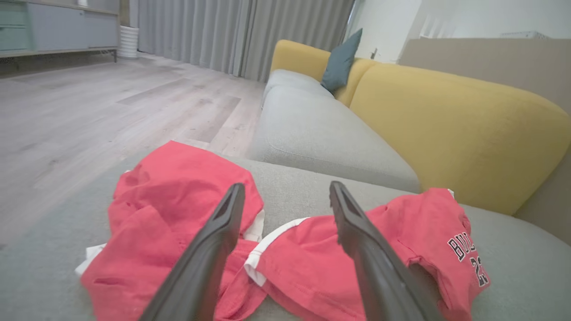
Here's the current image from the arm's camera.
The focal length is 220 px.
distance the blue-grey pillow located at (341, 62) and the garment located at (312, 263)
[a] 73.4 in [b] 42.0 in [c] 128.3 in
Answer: [a] 73.4 in
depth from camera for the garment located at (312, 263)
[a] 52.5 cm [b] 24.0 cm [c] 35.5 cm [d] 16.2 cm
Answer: [b] 24.0 cm
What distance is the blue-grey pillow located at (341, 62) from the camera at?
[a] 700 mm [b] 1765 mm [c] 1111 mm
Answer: [b] 1765 mm
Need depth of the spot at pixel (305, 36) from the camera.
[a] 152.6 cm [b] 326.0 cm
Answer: [b] 326.0 cm
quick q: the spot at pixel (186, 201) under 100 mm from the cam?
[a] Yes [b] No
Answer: [b] No
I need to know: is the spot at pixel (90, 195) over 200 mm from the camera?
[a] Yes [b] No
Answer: [a] Yes
